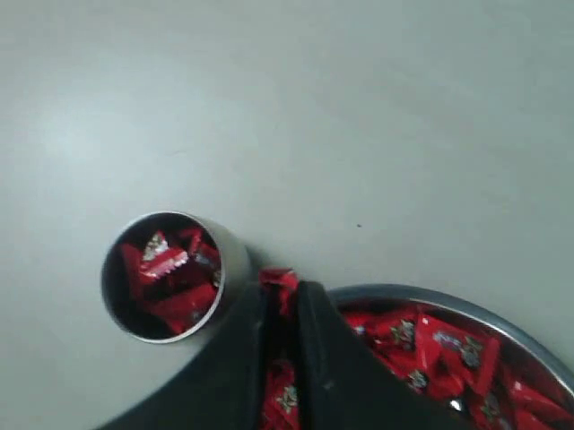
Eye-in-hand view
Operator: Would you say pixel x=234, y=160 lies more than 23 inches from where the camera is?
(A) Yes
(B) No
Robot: (B) No
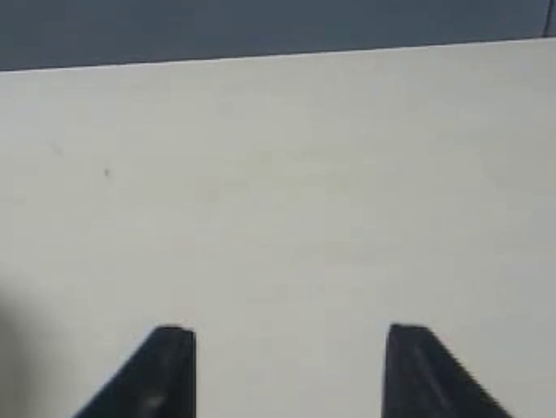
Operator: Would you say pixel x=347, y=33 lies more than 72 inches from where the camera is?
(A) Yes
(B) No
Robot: (B) No
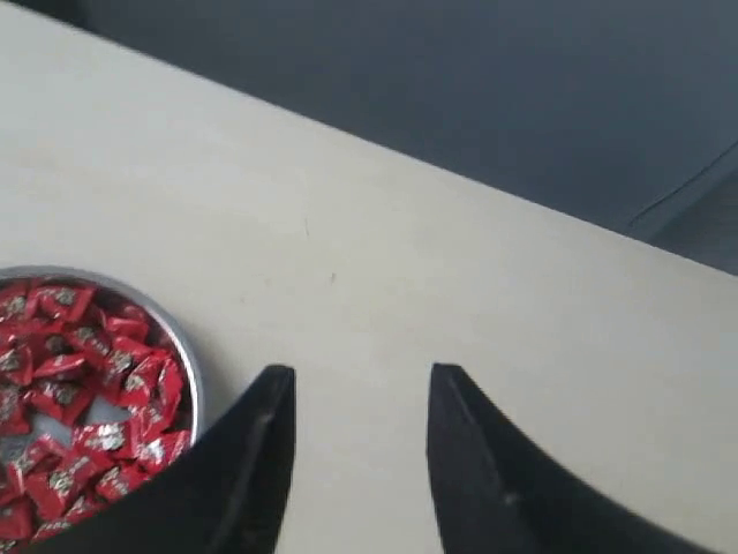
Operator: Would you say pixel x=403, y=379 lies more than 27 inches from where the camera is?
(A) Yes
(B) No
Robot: (B) No
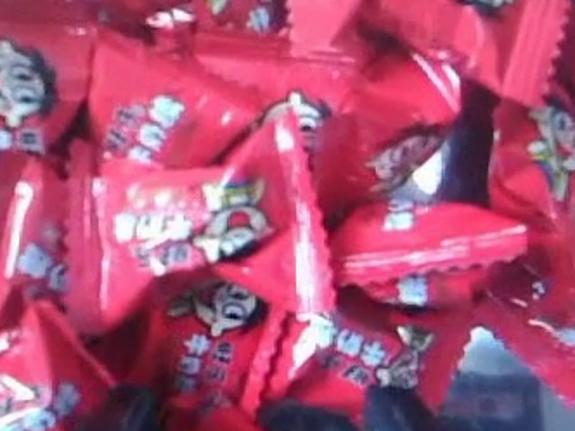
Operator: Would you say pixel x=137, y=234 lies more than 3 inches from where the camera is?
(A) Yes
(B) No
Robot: (A) Yes
